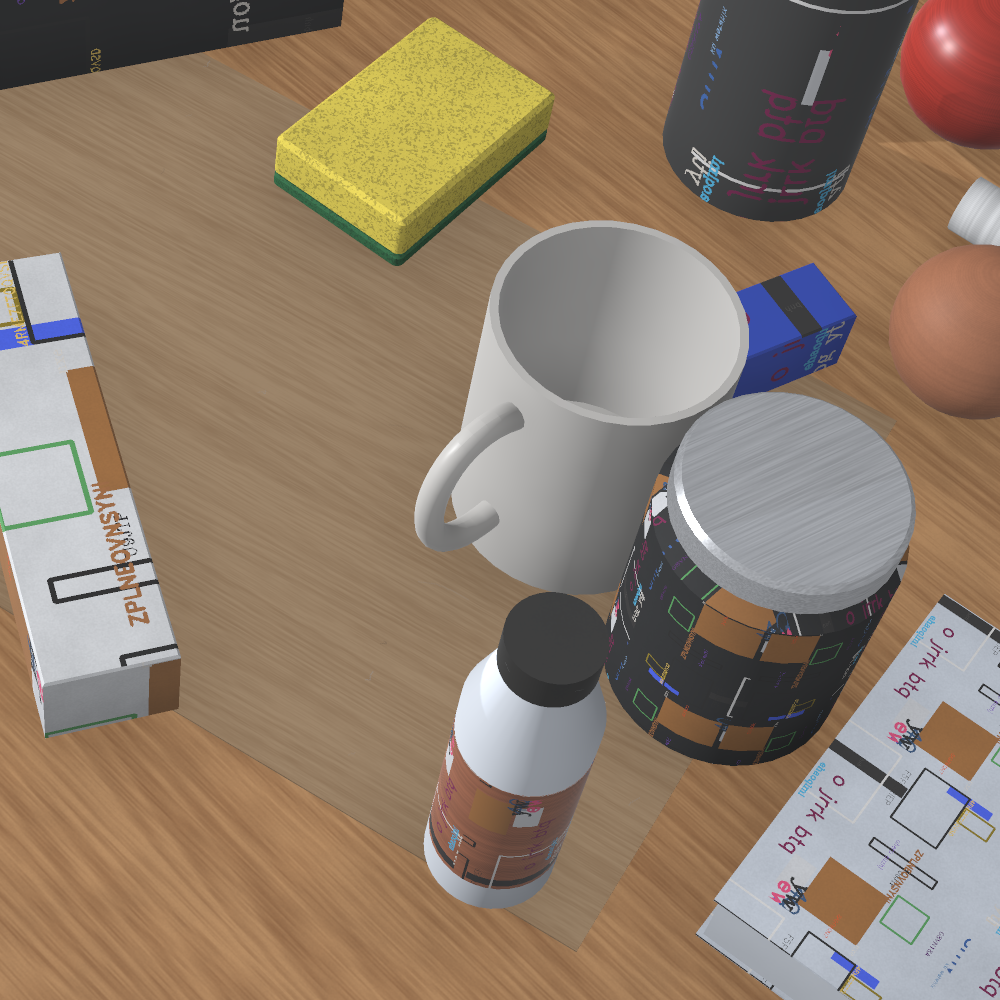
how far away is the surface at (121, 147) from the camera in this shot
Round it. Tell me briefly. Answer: About 86 cm from the camera.
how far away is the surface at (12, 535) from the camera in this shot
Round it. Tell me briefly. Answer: About 71 cm from the camera.
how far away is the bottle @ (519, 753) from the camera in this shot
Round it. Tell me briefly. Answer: About 62 cm from the camera.
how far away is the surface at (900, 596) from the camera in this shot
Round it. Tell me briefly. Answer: About 80 cm from the camera.
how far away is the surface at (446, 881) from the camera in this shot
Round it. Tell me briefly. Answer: About 70 cm from the camera.
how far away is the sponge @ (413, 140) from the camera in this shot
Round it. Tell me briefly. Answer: About 85 cm from the camera.
